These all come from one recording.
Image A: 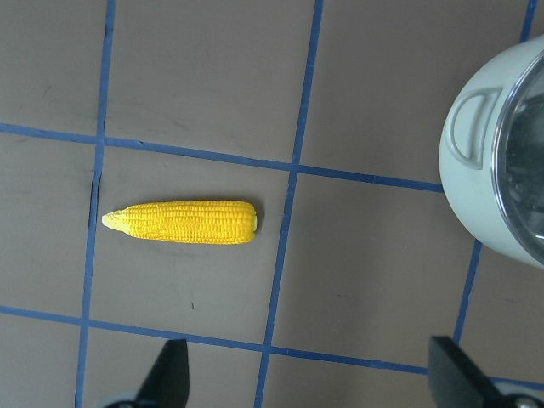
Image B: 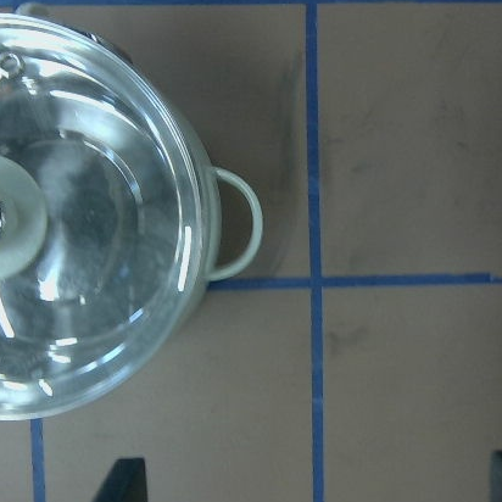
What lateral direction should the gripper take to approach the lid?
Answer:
Left
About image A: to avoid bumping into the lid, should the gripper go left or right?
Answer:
Left
